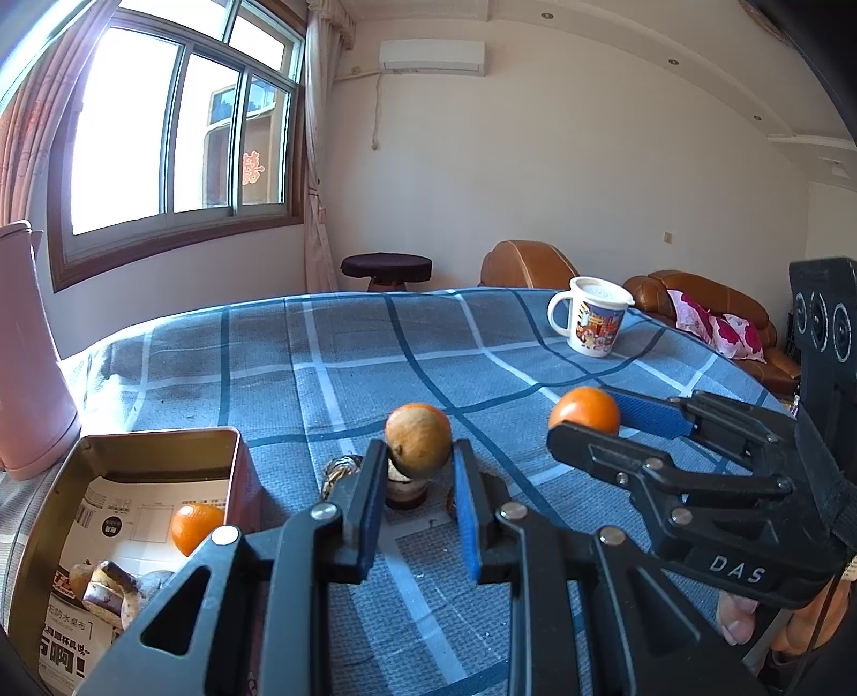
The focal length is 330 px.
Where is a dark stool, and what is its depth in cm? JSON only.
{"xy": [387, 268], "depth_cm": 195.9}
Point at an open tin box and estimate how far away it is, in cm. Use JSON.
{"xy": [161, 445], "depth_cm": 16.8}
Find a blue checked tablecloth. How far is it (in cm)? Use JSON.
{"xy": [375, 354], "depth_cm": 36.9}
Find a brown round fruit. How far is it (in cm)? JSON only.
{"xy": [418, 440], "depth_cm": 11.3}
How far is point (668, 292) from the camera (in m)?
1.896
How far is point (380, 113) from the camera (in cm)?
195.2
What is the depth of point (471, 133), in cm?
197.2
